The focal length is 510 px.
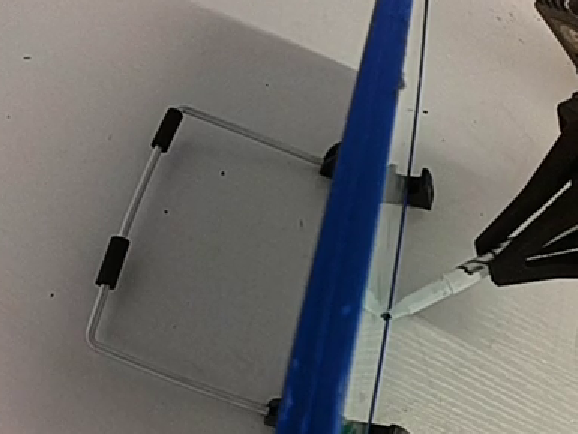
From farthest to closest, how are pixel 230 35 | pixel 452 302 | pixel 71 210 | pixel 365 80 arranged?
pixel 230 35, pixel 452 302, pixel 71 210, pixel 365 80

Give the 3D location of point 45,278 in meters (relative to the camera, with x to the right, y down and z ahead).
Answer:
(-0.132, 0.031, 0.254)

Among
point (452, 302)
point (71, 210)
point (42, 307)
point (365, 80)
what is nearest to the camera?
point (365, 80)

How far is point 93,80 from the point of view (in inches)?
12.69

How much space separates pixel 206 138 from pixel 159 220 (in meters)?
0.064

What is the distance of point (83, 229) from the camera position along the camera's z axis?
271 mm

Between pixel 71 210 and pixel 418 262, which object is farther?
pixel 418 262

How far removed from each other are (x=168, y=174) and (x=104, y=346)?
0.108 m

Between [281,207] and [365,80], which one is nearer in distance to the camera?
[365,80]

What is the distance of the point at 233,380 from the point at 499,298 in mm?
176

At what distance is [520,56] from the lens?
441mm

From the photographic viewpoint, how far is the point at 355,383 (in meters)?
0.260

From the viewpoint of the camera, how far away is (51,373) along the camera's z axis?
0.231 meters

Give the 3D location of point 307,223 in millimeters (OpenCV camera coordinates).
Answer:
(11, 4, 303)

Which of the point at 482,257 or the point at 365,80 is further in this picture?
the point at 482,257

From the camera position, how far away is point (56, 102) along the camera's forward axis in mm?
308

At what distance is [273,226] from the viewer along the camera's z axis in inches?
11.70

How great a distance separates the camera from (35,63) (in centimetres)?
32.0

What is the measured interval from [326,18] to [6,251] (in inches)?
11.67

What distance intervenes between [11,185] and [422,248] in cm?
25.5

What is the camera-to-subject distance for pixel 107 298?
0.256 m

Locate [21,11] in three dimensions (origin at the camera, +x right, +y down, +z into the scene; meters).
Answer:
(-0.210, -0.162, 0.342)

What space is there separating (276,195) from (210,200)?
40 mm
